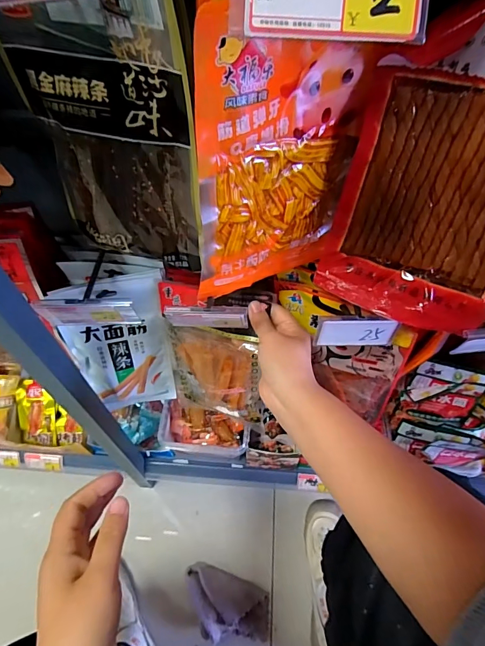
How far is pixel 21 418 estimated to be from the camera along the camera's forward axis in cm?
74.0

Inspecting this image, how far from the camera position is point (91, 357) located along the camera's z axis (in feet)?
1.67

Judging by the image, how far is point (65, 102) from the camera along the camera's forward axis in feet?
0.95

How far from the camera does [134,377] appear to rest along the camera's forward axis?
54.9 cm

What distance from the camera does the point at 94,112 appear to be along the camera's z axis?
0.29m

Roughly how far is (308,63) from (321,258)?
0.602 feet

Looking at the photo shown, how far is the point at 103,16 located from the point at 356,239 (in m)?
0.26

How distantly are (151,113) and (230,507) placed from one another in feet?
2.50

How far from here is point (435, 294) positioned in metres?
0.36

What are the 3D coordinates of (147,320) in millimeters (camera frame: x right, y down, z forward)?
(-120, -3, 491)

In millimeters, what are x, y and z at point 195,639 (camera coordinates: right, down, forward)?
(-85, 580, 714)

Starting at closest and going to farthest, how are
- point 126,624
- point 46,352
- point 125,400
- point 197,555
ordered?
point 46,352
point 125,400
point 126,624
point 197,555

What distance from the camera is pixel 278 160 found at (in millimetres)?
299

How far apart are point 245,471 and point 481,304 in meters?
0.64

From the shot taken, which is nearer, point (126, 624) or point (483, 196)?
point (483, 196)

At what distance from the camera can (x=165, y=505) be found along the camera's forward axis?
0.81m

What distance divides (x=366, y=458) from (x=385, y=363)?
0.529ft

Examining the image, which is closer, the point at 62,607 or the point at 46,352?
the point at 62,607

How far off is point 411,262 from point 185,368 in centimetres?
32.1

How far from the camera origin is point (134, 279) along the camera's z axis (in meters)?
0.46

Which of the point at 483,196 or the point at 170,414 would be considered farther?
the point at 170,414

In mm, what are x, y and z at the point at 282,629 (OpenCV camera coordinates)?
(73, 555, 705)

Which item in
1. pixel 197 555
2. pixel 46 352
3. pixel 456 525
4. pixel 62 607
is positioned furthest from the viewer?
pixel 197 555
